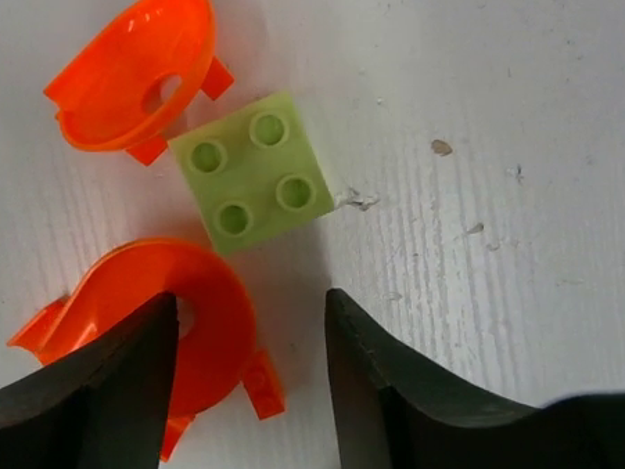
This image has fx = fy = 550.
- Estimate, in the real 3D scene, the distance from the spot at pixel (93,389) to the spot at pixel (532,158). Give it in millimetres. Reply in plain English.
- The spot at pixel (93,389) and the spot at pixel (532,158) are 125mm apart.
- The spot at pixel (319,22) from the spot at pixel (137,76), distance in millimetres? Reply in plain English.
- The spot at pixel (319,22) and the spot at pixel (137,76) sit about 49mm from each other.
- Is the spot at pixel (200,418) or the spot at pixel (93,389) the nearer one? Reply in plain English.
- Comparing how far the spot at pixel (200,418) and the spot at pixel (93,389) are from the camera, the nearer is the spot at pixel (93,389).
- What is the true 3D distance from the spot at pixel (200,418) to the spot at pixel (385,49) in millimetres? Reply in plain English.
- The spot at pixel (200,418) and the spot at pixel (385,49) sit about 116mm from each other.
